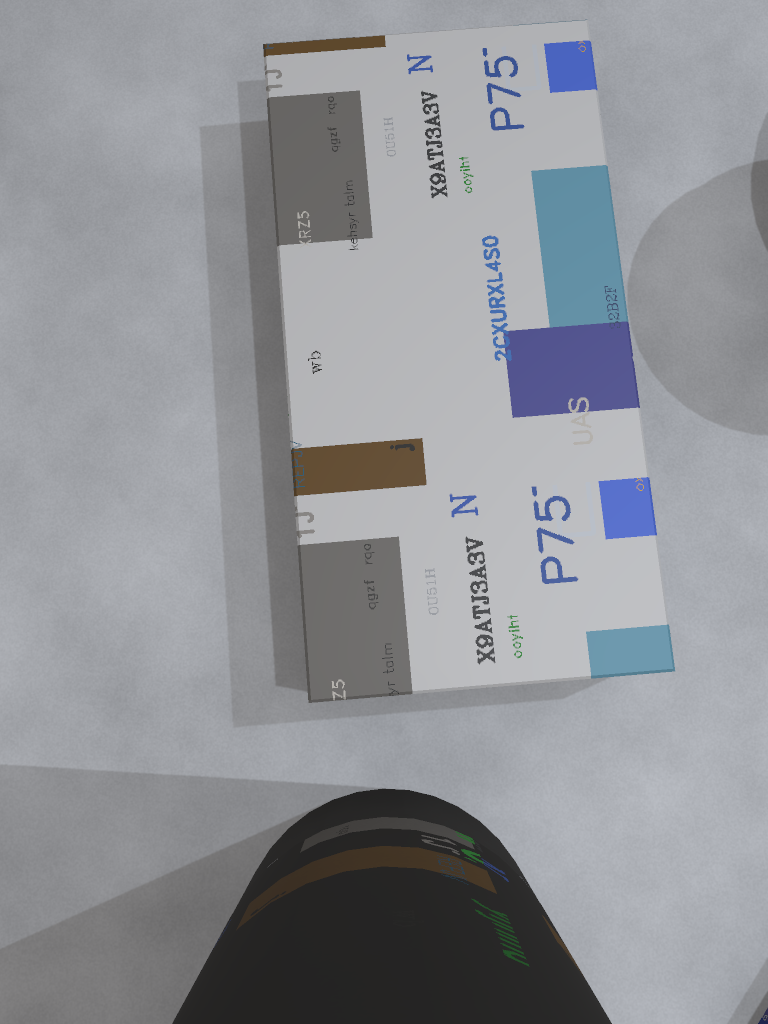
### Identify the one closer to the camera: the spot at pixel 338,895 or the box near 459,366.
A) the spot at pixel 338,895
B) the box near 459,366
A)

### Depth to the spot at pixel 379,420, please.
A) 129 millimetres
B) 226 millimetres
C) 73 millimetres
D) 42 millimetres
B)

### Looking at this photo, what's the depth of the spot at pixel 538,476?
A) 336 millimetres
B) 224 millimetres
B)

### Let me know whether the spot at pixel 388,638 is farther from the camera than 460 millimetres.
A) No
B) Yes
A)

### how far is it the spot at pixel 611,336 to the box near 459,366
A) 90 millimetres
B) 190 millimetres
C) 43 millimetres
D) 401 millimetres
C)

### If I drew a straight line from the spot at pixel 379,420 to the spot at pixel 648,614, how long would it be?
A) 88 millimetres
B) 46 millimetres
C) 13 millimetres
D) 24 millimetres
A)

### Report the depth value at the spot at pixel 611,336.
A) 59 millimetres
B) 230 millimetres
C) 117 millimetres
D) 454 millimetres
B)

